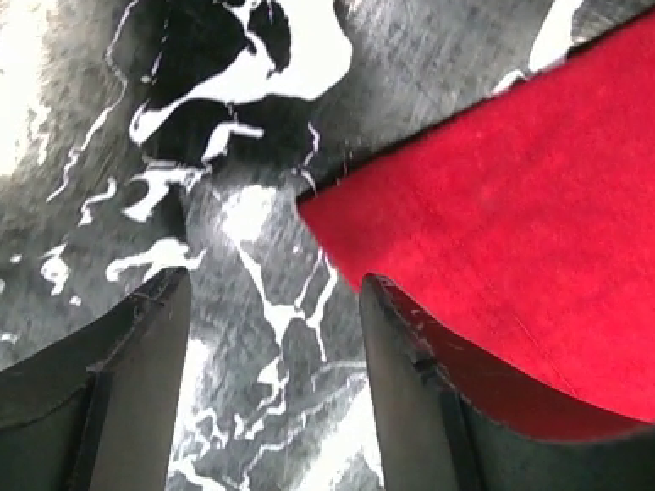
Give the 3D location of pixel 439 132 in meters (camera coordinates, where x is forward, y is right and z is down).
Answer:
(0.146, 0.024, -0.025)

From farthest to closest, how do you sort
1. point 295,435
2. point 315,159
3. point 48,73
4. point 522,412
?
1. point 295,435
2. point 315,159
3. point 48,73
4. point 522,412

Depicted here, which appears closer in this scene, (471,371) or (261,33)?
(471,371)

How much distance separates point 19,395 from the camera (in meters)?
0.077

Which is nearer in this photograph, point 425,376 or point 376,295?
point 425,376

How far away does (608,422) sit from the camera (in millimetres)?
72

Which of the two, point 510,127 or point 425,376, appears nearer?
point 425,376

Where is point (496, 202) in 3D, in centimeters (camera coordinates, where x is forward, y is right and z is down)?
(15.8, 4.0, -1.0)

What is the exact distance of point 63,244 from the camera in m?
0.149

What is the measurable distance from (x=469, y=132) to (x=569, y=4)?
0.107 feet

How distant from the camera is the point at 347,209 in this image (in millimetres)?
153

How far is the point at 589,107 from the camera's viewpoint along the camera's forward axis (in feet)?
0.484

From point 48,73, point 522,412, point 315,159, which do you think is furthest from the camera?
point 315,159

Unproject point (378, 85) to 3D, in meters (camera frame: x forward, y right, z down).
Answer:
(0.139, 0.011, -0.034)

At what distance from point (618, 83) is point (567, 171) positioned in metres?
0.022

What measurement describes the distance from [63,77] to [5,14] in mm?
16

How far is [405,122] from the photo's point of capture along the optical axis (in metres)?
0.145

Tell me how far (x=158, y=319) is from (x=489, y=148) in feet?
0.270

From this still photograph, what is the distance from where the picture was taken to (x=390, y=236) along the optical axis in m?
0.158

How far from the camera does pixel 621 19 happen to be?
139 mm

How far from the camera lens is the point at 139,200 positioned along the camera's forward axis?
0.477ft

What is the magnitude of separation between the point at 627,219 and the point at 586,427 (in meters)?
0.112

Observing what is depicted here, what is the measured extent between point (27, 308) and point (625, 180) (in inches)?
5.78
